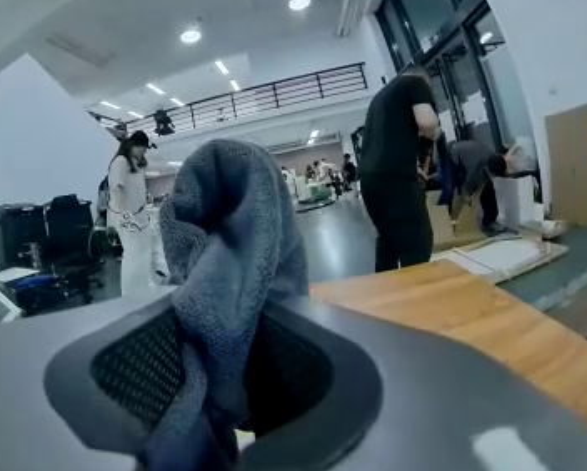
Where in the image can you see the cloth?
(229, 236)

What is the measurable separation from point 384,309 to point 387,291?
0.441 ft

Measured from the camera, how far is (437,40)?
3360 millimetres

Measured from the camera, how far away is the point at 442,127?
4448 millimetres

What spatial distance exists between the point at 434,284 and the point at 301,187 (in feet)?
4.26

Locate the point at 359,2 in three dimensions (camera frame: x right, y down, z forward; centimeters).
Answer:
(197.8, -529.9, 450.5)

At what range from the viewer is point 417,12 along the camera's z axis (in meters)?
3.65

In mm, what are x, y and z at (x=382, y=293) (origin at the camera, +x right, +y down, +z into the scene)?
(344, 227, 1022)

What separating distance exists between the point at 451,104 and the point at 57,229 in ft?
20.85

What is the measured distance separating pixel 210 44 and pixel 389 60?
4944mm

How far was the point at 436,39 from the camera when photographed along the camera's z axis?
3.38m

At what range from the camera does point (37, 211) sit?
6.628ft

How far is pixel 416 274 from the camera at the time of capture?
3.621ft

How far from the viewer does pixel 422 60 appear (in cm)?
404.4

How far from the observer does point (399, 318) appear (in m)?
0.84
